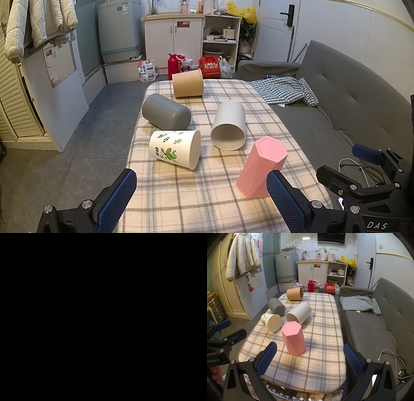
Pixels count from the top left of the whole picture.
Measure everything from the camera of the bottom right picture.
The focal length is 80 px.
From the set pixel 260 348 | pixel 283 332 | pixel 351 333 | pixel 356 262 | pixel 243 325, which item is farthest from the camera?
pixel 356 262

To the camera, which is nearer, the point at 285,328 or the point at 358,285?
the point at 285,328

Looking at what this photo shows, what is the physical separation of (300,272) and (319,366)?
2.019 metres

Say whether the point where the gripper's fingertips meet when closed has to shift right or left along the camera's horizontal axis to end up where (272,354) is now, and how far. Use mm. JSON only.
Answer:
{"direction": "left", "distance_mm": 50}

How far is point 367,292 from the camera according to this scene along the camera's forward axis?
0.906 meters

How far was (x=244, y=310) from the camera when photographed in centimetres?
107.5

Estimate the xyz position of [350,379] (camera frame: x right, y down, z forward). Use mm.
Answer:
(323, 488, 459)

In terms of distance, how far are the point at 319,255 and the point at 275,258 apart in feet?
3.565

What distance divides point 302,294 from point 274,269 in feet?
5.859

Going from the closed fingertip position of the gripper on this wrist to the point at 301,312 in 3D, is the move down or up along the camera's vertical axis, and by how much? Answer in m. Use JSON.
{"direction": "up", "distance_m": 0.065}

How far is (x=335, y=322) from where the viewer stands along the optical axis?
34.3 cm

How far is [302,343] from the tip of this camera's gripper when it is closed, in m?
0.094

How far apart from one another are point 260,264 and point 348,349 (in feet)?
4.273

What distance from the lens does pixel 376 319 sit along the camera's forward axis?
2.122ft

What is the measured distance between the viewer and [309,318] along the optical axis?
36.7 centimetres

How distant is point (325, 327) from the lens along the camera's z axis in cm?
32.4

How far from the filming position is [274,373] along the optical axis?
0.180m

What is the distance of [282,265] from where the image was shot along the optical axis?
1.517 meters

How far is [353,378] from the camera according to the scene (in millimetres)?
373

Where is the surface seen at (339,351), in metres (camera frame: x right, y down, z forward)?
(0.095, 0.104, 0.240)

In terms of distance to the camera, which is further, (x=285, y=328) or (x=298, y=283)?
(x=298, y=283)

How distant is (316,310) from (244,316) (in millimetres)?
1459

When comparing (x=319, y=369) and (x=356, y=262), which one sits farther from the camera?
(x=356, y=262)

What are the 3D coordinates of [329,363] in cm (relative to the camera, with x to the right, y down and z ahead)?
(5.7, 13.3, 20.9)

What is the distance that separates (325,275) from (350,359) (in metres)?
1.981

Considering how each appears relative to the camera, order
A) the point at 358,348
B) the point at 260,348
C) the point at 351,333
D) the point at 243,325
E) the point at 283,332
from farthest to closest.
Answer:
the point at 243,325 → the point at 351,333 → the point at 358,348 → the point at 260,348 → the point at 283,332

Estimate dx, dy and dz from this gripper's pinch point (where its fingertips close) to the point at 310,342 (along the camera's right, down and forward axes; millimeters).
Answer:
(-1, 43, 141)
